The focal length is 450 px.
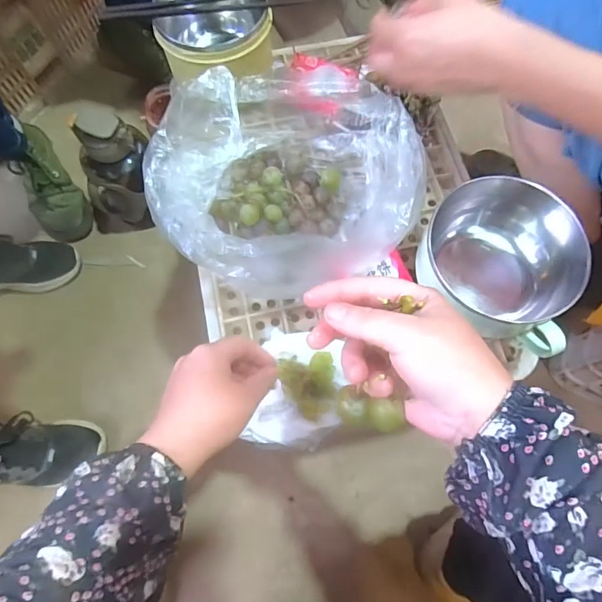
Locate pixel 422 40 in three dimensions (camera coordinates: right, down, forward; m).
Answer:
(0.094, -0.200, 0.343)

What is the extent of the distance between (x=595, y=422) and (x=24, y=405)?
0.95 m

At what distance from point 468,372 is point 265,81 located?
40.5 centimetres

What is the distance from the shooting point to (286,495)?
70.9cm

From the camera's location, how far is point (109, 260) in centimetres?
84.2

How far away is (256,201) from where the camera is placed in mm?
515

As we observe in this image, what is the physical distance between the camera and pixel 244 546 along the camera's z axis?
69.3cm

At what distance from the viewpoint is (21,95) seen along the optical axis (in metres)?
0.90

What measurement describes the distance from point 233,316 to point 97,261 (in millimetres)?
445

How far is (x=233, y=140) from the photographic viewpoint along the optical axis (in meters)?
0.50

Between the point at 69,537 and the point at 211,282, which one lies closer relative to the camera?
the point at 69,537

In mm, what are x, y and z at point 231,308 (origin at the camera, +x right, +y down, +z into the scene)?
(-79, 8, 516)

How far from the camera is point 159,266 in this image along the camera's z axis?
85.9 centimetres

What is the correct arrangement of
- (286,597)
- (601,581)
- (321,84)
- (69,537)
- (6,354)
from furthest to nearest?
(6,354), (286,597), (321,84), (69,537), (601,581)

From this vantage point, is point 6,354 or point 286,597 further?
point 6,354

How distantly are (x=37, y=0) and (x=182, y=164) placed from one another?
2.212 feet

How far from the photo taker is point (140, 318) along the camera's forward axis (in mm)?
826

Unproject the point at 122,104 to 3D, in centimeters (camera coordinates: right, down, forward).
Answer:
(-42.7, -47.2, 108.7)

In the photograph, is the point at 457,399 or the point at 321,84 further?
the point at 321,84

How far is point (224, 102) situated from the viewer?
50.5cm

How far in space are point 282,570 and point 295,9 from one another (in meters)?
1.17

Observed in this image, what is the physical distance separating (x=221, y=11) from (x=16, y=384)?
2.166ft

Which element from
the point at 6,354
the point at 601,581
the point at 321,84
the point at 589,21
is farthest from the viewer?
the point at 6,354
